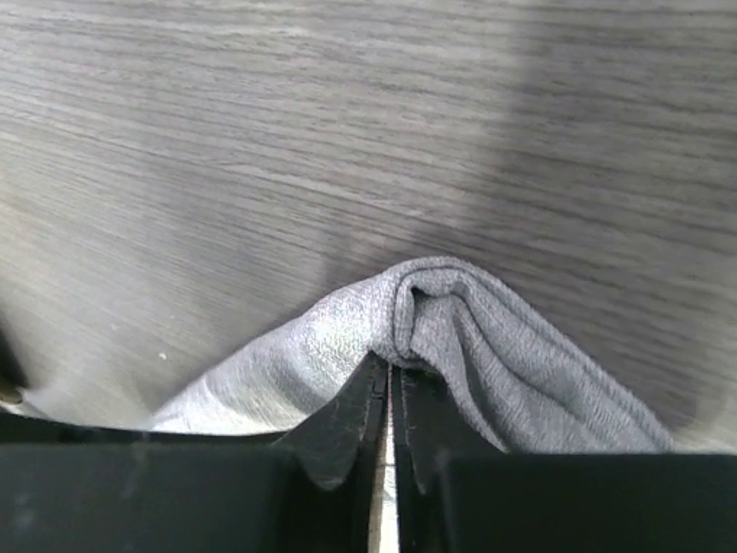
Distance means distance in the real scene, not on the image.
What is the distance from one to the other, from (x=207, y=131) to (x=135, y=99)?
0.093ft

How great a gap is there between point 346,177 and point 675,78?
7.3 cm

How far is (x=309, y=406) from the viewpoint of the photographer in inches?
6.93

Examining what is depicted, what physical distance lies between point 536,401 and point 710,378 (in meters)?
0.036

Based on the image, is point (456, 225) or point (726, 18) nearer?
point (726, 18)

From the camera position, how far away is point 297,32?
12.2cm

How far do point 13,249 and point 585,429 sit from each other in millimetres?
287

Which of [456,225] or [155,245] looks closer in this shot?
[456,225]

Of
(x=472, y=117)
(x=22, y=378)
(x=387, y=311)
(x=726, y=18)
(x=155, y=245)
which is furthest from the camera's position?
(x=22, y=378)

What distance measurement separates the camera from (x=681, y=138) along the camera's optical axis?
89mm

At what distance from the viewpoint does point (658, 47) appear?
0.084m

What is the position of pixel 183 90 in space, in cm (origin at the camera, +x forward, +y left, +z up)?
(15.3, 4.8, 4.9)

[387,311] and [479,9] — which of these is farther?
[387,311]

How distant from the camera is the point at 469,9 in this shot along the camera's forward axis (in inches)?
3.86

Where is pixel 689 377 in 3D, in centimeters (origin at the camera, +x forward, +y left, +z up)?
(11.0, -6.5, -2.0)

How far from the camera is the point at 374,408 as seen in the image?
0.108 metres

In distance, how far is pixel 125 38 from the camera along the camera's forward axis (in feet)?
0.509

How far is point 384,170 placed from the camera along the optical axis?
0.418 ft

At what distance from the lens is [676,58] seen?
0.274 ft

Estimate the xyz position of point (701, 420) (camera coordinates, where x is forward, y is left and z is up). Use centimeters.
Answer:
(11.3, -7.0, -3.0)

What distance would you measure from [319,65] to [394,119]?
0.020m

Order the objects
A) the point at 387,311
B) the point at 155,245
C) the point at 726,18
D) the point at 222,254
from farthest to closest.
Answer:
the point at 155,245 > the point at 222,254 > the point at 387,311 > the point at 726,18

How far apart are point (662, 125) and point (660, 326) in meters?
0.040
